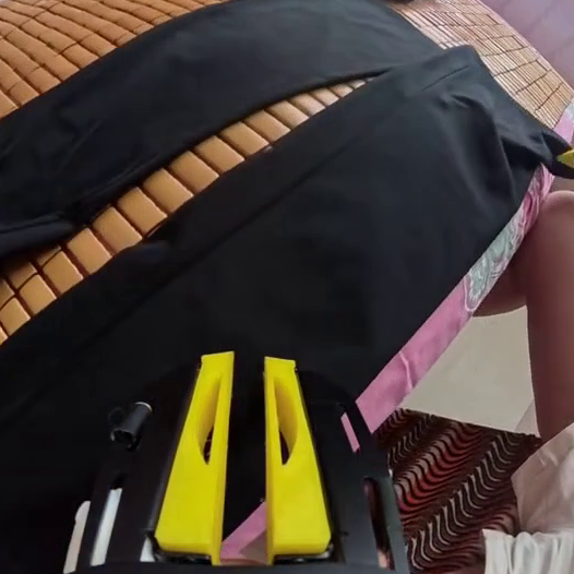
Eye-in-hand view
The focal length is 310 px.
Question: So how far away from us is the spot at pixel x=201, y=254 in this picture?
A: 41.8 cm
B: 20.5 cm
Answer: B

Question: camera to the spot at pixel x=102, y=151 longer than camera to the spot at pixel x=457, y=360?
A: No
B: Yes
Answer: A

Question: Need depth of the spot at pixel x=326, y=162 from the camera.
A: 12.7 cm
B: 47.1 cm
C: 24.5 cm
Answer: C

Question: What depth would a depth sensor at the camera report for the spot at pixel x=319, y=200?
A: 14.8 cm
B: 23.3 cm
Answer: B

